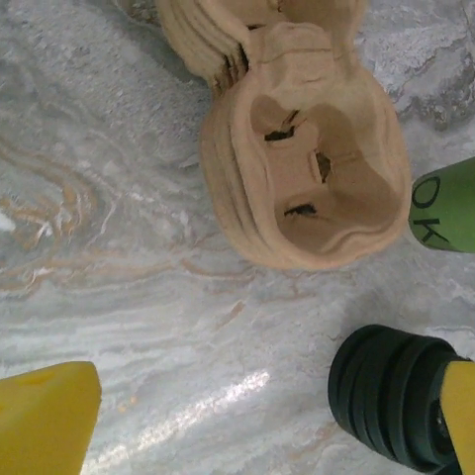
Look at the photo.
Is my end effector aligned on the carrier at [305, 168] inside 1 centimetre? No.
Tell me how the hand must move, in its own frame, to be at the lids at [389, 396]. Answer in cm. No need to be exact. 8 centimetres right / 13 centimetres down / 11 centimetres forward.
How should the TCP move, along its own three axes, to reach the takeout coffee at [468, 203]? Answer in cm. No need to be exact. 14 centimetres right / 2 centimetres down / 18 centimetres forward.
